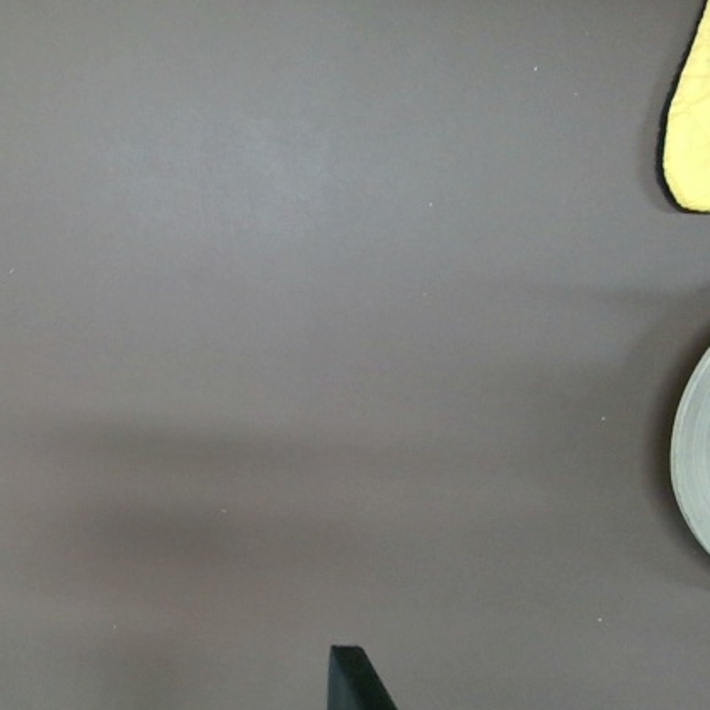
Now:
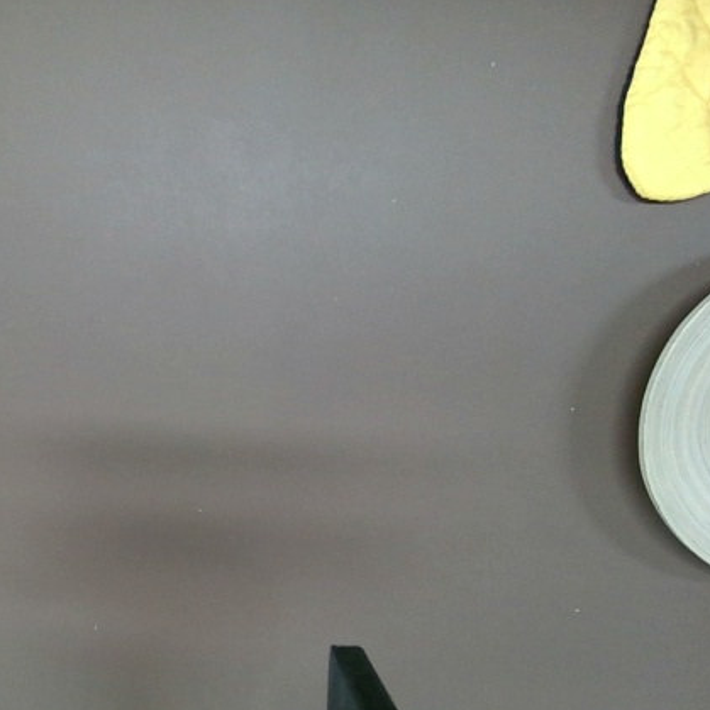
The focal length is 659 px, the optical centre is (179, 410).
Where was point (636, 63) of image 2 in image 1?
[682, 71]
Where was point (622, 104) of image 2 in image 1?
[666, 112]
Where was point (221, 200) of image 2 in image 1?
[255, 199]
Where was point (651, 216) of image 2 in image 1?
[691, 226]
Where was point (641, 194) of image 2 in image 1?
[681, 203]
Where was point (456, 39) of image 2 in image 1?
[500, 42]
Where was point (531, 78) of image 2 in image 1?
[574, 84]
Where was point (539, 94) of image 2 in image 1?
[582, 99]
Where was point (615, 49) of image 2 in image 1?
[662, 56]
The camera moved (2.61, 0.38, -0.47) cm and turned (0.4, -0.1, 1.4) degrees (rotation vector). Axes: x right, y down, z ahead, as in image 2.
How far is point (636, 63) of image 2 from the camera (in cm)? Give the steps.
In image 1: (682, 71)
Lens distortion: small
Corrected for the turn = (682, 71) rotated by (-0.4, 0.1, -1.4) degrees = (674, 64)
Disparity in x = 674 − 636 = 38 px
Pixels from centre = 674 − 179 = 495 px
Depth = (focal length × move right − pixels from centre × move ahead) / disparity = (659 × 2.61 − 495 × (-0.47)) / 38 = (1719.99 − (-232.65)) / 38 = 1952.64 / 38 = 51.4 cm
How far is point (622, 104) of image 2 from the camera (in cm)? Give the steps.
In image 1: (666, 112)
Lens distortion: small
Corrected for the turn = (666, 112) rotated by (-0.4, 0.1, -1.4) degrees = (659, 105)
Disparity in x = 659 − 622 = 37 px
Pixels from centre = 659 − 179 = 480 px
Depth = (focal length × move right − pixels from centre × move ahead) / disparity = (659 × 2.61 − 480 × (-0.47)) / 37 = (1719.99 − (-225.6)) / 37 = 1945.59 / 37 = 52.6 cm
